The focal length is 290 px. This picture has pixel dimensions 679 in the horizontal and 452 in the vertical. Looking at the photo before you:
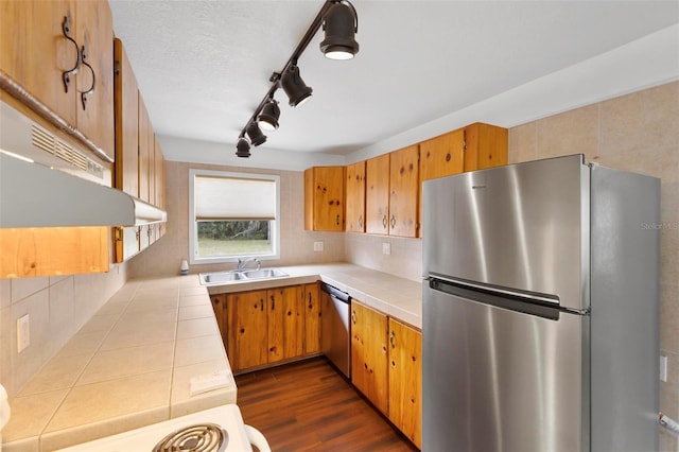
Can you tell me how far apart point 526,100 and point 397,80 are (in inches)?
32.2

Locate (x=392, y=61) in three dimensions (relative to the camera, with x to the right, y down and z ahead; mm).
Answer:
(279, -877, 1522)

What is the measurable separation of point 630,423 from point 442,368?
0.70 metres

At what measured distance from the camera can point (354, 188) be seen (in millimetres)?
3023

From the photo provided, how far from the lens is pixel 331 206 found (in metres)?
3.32

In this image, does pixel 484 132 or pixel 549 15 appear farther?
pixel 484 132

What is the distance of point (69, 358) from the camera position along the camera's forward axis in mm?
1209

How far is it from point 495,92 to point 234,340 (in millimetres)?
2906

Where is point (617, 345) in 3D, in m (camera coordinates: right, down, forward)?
(1.05, 0.45, 1.08)

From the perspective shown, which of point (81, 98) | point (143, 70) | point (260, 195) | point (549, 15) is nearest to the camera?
point (81, 98)

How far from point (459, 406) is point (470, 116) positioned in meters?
1.87

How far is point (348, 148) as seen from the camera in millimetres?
3398

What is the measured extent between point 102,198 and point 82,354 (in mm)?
1319

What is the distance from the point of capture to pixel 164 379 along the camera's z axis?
3.47ft

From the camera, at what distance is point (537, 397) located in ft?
3.46

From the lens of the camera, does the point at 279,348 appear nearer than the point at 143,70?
No

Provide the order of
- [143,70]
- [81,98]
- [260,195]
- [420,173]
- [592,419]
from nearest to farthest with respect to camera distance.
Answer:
[81,98] → [592,419] → [143,70] → [420,173] → [260,195]

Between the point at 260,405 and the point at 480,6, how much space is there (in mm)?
2854

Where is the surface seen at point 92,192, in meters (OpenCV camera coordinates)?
(-0.31, -0.04, 0.36)

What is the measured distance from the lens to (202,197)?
3180 mm

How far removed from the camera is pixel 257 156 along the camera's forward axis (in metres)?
3.37

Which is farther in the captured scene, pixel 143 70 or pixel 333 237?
pixel 333 237

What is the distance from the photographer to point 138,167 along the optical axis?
1296mm
